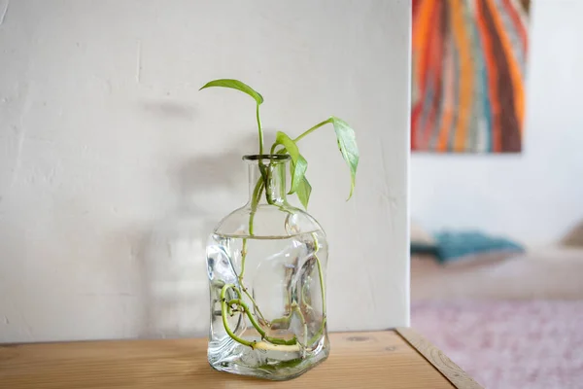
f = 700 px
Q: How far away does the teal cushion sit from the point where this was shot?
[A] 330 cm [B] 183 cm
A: [A] 330 cm
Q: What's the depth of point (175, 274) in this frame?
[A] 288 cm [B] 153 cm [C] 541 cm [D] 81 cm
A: [B] 153 cm
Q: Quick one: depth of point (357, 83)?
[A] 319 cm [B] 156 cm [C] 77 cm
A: [B] 156 cm
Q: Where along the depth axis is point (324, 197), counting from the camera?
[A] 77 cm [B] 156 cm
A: [B] 156 cm
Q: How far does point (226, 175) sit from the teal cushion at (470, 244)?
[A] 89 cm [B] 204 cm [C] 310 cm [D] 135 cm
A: [B] 204 cm
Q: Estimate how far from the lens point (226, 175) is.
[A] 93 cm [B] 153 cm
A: [B] 153 cm
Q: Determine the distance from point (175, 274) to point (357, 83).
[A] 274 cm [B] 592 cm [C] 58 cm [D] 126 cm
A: [C] 58 cm
